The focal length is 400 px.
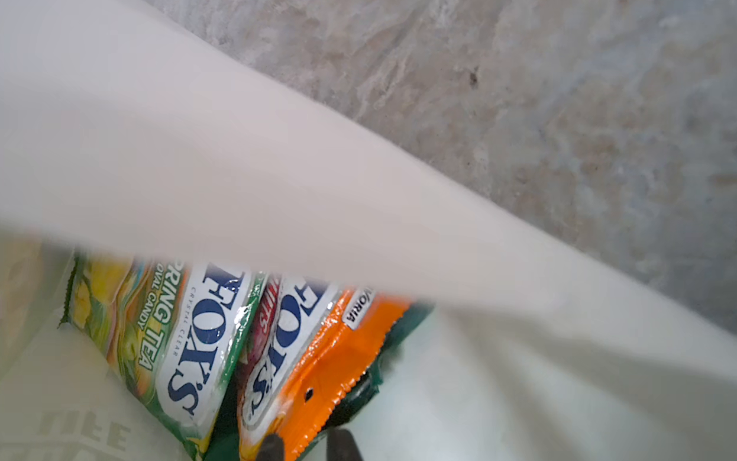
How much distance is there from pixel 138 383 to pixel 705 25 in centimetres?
30.1

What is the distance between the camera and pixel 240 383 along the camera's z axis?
0.189m

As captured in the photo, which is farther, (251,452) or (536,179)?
(536,179)

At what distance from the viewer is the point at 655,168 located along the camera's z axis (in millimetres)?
183

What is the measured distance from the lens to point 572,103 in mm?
200

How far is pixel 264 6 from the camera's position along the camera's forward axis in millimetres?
321

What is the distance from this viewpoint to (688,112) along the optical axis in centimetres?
18.1

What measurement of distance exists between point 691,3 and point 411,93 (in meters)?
0.120

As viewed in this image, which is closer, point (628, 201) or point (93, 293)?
point (628, 201)

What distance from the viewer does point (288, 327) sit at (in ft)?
0.576

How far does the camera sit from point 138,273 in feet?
0.678

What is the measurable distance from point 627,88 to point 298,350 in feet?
0.583

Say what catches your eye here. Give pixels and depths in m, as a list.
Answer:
- orange-red packet (314,358): 0.170 m

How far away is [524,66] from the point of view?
213 millimetres

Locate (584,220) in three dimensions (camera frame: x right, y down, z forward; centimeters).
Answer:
(9.2, -0.4, 19.1)

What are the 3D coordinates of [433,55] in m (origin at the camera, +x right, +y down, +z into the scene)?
(0.035, -0.095, 0.238)

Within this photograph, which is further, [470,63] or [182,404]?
[470,63]

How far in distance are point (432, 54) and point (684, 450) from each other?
20.0 cm
